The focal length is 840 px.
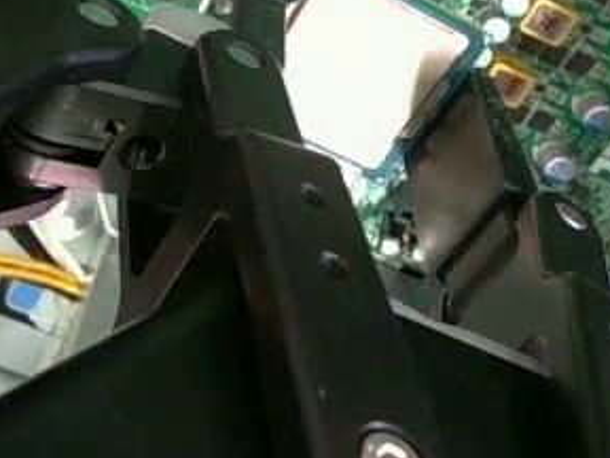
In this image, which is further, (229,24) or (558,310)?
(229,24)

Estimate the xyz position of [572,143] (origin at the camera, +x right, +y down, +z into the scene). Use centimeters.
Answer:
(6.9, -2.2, 21.4)

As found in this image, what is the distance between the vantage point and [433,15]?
0.468 feet

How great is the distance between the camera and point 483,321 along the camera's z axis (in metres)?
0.118

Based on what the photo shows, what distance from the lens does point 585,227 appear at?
0.400 ft

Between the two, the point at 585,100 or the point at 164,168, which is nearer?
the point at 164,168

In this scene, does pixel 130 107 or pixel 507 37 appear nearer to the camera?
pixel 130 107

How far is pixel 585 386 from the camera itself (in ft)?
0.288

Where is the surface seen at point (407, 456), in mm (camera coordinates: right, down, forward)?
(8, 17, 67)

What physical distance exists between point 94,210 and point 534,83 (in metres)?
0.127

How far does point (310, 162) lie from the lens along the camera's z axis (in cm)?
9.3

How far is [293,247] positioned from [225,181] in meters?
0.014

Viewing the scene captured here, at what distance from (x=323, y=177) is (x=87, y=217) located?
0.163 metres

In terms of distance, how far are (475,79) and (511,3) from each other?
0.041m

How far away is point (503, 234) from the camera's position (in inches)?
4.91

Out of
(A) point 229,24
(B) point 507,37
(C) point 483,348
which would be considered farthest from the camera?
(B) point 507,37

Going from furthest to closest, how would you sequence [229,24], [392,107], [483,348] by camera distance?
[392,107] > [229,24] > [483,348]

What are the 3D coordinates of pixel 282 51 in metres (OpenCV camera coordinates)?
(-0.003, -0.026, 0.121)

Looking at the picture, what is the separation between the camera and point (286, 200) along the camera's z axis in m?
0.086

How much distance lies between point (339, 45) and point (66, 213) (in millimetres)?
123

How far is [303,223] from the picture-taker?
84 millimetres

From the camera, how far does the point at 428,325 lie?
3.63 inches

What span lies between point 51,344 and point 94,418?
22.3 centimetres
